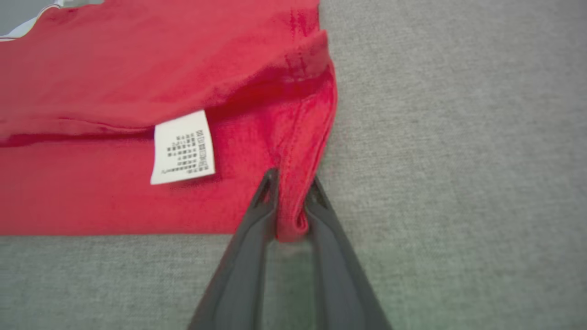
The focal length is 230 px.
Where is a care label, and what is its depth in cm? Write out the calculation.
Pixel: (183, 147)
Edges: (154, 152), (212, 141)
Size in the image = √((212 - 154)² + (152 - 141)²) = 59 px
Actual size ≈ 2.7 cm
Distance = focal length × actual size / size in the image = 230 × 2.7 / 59 = 10.5 cm
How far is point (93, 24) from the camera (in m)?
0.20
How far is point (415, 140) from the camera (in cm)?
10.3
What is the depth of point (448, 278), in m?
0.08
